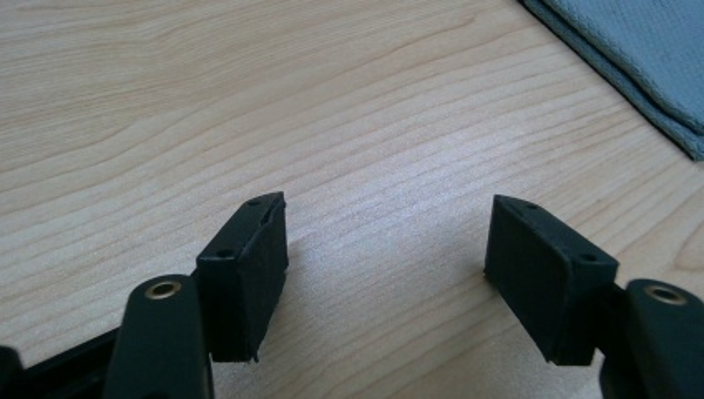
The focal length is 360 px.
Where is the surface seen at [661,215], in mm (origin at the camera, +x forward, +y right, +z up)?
(114, 99, -5)

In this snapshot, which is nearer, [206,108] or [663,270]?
[663,270]

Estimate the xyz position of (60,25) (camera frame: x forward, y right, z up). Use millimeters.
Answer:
(162, -131, 79)

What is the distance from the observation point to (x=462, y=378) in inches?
3.50

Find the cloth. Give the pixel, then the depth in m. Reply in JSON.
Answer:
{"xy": [640, 50], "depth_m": 0.153}

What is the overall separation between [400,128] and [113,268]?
0.103 meters

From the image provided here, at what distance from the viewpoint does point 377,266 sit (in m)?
0.105

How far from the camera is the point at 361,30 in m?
0.163

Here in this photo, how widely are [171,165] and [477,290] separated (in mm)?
106

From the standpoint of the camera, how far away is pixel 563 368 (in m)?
0.090

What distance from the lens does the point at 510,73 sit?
0.491 feet

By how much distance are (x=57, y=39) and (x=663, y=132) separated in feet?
0.827

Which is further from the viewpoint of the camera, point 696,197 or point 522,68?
point 522,68

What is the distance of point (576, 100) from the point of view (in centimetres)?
14.2

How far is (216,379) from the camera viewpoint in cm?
8.5

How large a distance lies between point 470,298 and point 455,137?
60 millimetres

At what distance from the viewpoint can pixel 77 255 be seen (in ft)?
0.345

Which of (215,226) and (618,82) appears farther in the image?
(618,82)
